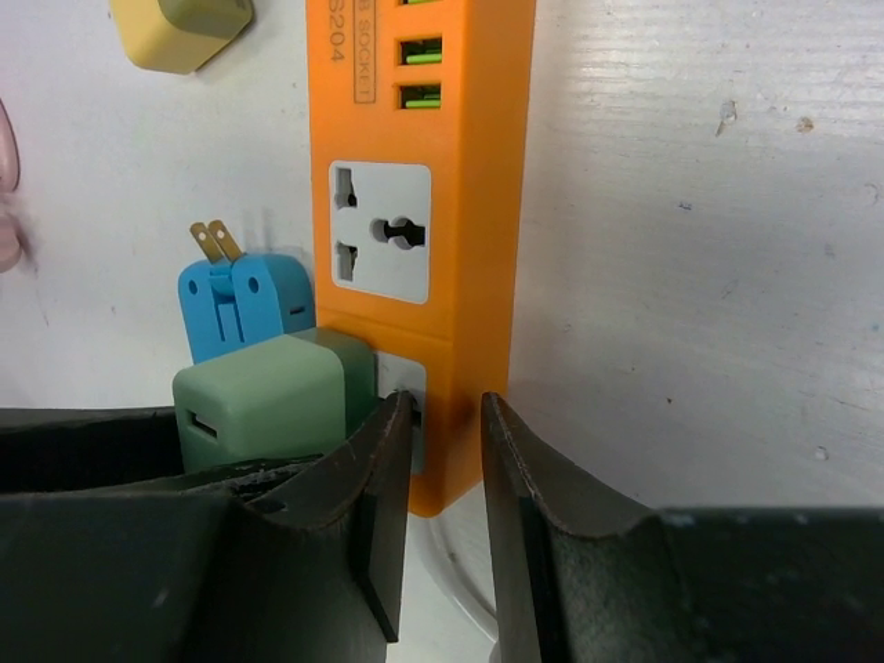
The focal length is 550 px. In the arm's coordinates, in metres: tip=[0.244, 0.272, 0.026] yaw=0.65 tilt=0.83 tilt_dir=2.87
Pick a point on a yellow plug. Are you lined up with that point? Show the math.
Yellow plug: at (170, 35)
Where the gripper would land if lowered straight down: (448, 405)
Error right in the image ≈ -0.109 m
Error up in the image ≈ 0.108 m
Image right, in the arm's axes = (cos(yaw), sin(yaw)) = (cos(0.65), sin(0.65)) = (0.796, 0.605)
Image up, in the arm's axes = (-sin(yaw), cos(yaw)) = (-0.605, 0.796)
Move = error right * image right + error up * image up = -0.109 * (0.796, 0.605) + 0.108 * (-0.605, 0.796) = (-0.152, 0.020) m
New position = tip + move = (0.244, 0.272) + (-0.152, 0.020) = (0.092, 0.292) m
Distance to move = sqrt((-0.152)^2 + 0.020^2) = 0.153 m
Lined up (within 0.02 m)? 0.153 >= 0.02, so no
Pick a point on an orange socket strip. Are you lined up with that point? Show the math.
Orange socket strip: at (419, 82)
Where the gripper would land if lowered straight down: (448, 405)
Error right in the image ≈ -0.002 m
Error up in the image ≈ 0.080 m
Image right, in the arm's axes = (cos(yaw), sin(yaw)) = (cos(0.65), sin(0.65)) = (0.796, 0.605)
Image up, in the arm's axes = (-sin(yaw), cos(yaw)) = (-0.605, 0.796)
Move = error right * image right + error up * image up = -0.002 * (0.796, 0.605) + 0.080 * (-0.605, 0.796) = (-0.050, 0.062) m
New position = tip + move = (0.244, 0.272) + (-0.050, 0.062) = (0.194, 0.334) m
Distance to move = sqrt((-0.050)^2 + 0.062^2) = 0.080 m
Lined up (within 0.02 m)? 0.080 >= 0.02, so no
